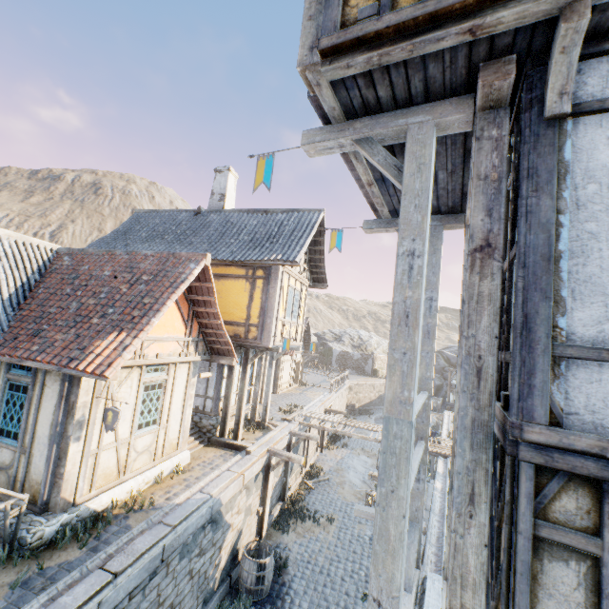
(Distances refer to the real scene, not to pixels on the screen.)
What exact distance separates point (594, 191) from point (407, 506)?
9.45 ft

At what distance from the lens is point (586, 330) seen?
2.10 meters

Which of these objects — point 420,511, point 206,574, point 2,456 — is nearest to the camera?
point 420,511

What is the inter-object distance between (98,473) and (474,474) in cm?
793

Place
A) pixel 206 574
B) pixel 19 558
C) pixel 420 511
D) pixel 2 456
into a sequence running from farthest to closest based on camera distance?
pixel 206 574
pixel 2 456
pixel 19 558
pixel 420 511

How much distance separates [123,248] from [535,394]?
1481 centimetres

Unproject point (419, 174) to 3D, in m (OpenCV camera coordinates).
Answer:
(1.11, -1.25, 2.94)

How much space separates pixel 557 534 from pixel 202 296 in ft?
28.1

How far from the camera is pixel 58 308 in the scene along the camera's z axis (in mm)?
7422

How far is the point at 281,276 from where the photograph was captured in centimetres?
1151

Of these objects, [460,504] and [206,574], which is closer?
[460,504]

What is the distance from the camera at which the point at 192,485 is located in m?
8.52

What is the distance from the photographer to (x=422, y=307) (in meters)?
2.88

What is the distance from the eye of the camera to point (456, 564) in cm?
238

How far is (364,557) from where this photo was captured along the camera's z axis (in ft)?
36.7

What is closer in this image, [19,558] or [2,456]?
[19,558]

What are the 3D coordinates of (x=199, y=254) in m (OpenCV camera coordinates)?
(-2.85, -1.35, 8.26)

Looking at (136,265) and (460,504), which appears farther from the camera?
(136,265)

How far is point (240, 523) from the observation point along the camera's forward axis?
32.1 ft

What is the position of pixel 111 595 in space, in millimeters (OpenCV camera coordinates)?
(-3169, 4781, 5008)

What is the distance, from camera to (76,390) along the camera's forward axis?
638cm

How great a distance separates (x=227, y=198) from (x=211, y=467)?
11797 mm

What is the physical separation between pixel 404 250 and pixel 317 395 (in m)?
22.1
